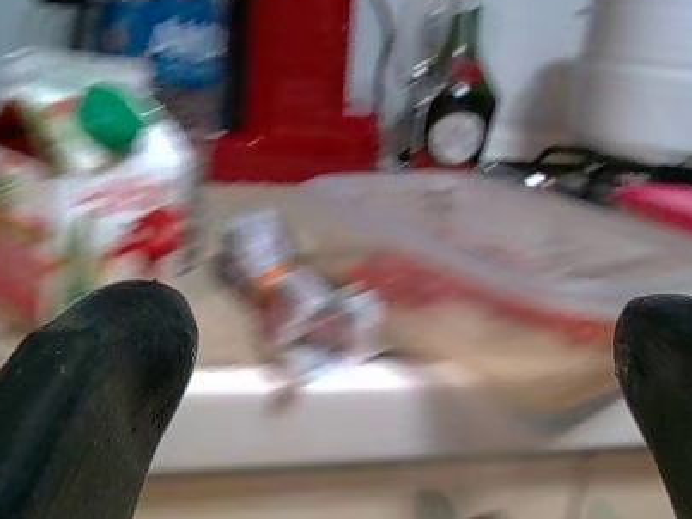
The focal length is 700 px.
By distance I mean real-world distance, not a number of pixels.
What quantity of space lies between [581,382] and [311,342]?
0.399 feet

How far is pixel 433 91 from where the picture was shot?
730mm

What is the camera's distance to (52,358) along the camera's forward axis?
2.82 inches

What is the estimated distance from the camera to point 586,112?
2.416ft

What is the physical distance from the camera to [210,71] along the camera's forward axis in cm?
35.1

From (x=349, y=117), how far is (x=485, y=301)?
0.39 meters

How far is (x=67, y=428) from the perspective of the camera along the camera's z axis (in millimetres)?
64

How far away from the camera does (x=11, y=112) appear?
0.881 feet

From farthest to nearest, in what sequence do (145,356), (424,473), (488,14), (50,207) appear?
(488,14), (424,473), (50,207), (145,356)

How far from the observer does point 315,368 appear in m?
0.29

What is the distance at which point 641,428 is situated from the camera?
0.10 metres

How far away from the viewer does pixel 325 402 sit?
291mm

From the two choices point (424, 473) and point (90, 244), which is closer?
point (90, 244)

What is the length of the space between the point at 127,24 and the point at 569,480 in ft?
1.03

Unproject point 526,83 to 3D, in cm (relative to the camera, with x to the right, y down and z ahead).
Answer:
(22.5, -22.0, 87.1)

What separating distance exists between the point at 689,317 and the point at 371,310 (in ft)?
0.72

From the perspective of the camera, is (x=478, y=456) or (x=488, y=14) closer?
(x=478, y=456)

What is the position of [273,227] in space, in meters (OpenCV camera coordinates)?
(-0.038, -0.017, 0.374)

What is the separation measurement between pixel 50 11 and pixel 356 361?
0.57 m

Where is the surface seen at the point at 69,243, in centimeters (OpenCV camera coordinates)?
(-10.6, -0.6, 26.9)

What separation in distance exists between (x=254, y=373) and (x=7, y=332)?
10.3 centimetres

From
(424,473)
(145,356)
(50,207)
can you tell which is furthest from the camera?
(424,473)

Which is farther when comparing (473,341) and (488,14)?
(488,14)
